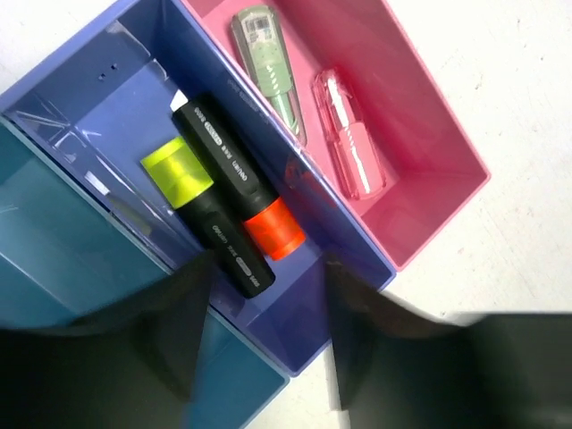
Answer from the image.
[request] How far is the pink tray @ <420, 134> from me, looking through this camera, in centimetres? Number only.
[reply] 21.0
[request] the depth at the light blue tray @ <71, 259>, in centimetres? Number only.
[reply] 19.7
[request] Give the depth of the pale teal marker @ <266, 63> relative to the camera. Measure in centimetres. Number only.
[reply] 19.9
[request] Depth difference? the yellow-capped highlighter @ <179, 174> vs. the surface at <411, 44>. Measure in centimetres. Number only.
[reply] 2.5
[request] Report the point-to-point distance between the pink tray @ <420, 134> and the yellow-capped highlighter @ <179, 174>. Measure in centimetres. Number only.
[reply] 14.4
